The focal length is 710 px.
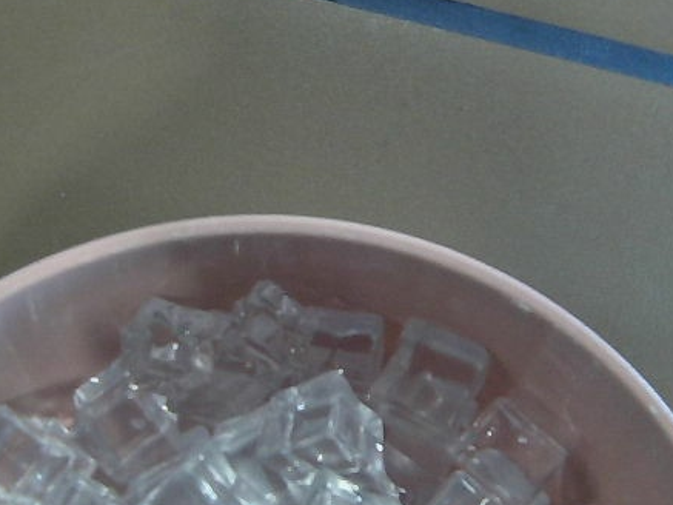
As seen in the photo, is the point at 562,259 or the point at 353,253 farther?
the point at 562,259

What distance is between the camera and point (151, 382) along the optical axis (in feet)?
0.591

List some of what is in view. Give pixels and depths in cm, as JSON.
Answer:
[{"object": "cubes", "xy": [293, 476], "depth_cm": 17.2}]

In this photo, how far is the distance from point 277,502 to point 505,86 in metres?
0.149

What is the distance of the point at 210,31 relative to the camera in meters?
0.231

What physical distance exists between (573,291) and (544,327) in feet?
0.342

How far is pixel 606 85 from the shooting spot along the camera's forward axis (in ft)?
0.775

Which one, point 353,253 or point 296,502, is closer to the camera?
point 353,253

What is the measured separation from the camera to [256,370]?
181 millimetres

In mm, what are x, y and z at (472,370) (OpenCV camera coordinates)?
(34, 30, 179)

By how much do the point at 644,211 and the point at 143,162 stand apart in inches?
6.46

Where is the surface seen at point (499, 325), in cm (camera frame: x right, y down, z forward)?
(3.5, 1.6, 15.2)

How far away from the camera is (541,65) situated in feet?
0.772

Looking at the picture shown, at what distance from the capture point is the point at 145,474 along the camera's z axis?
173mm

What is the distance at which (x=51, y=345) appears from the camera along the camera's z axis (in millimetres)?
163

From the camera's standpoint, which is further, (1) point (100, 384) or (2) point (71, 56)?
(2) point (71, 56)

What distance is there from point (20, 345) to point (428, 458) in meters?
0.100

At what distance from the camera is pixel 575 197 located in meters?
0.235
